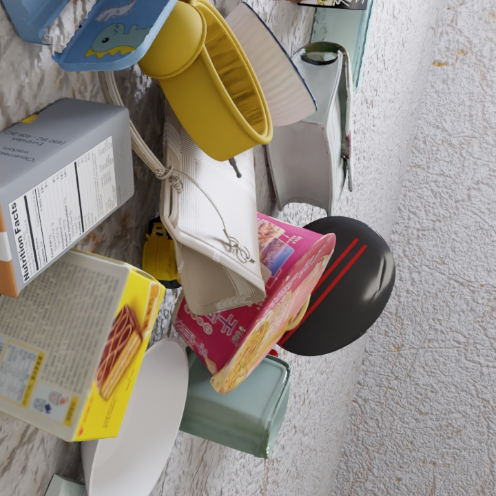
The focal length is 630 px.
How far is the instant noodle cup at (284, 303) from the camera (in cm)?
59.3
